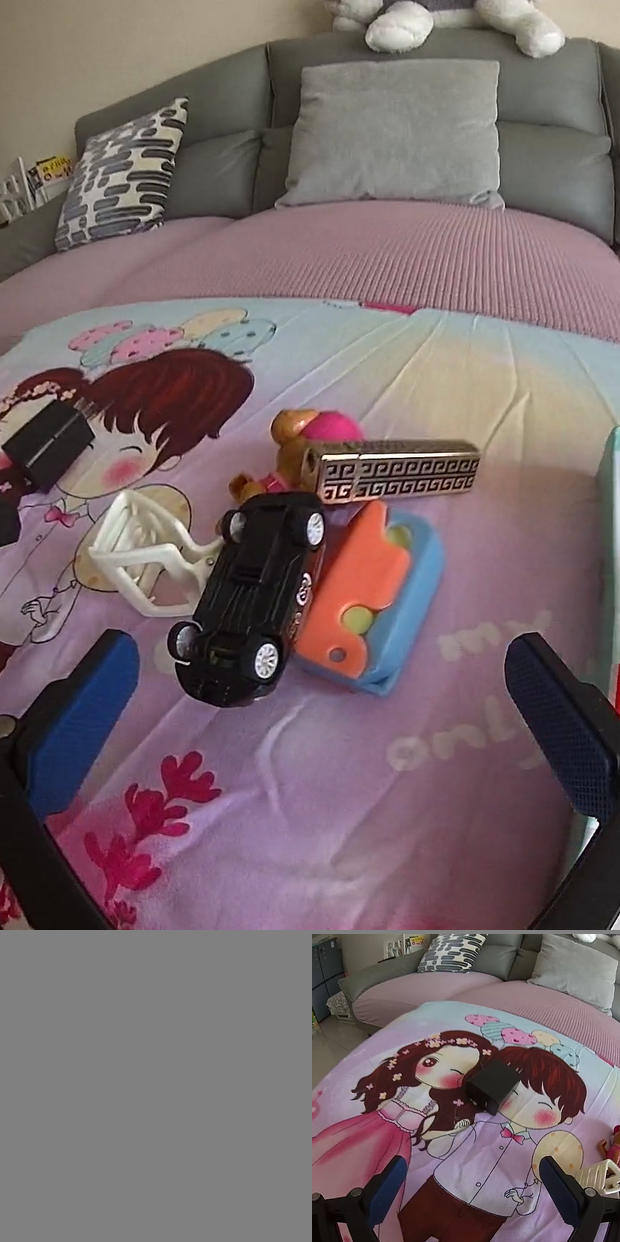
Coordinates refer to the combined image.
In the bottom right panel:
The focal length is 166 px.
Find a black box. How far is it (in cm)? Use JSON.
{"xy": [493, 1085], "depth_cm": 16.8}
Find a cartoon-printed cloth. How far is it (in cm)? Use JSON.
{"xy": [446, 1168], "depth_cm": 14.7}
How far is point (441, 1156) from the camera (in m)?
0.153
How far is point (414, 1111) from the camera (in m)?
0.178
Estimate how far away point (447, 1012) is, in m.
0.307
